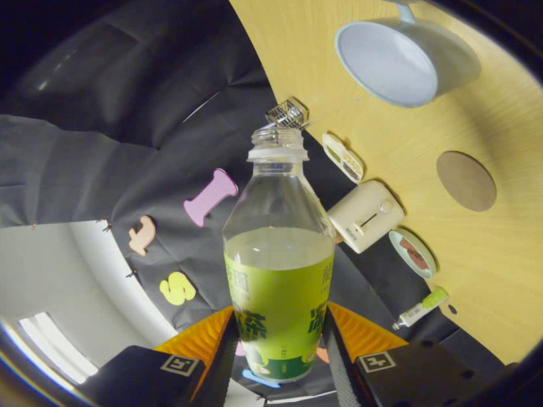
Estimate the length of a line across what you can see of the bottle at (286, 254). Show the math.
Physical span: about 5.6 cm
Endpoints: (224, 254), (332, 254)
Apparent span = 332 - 224 = 108 px
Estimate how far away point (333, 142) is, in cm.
60.3
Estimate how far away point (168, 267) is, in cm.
104.4
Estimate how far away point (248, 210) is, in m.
0.10
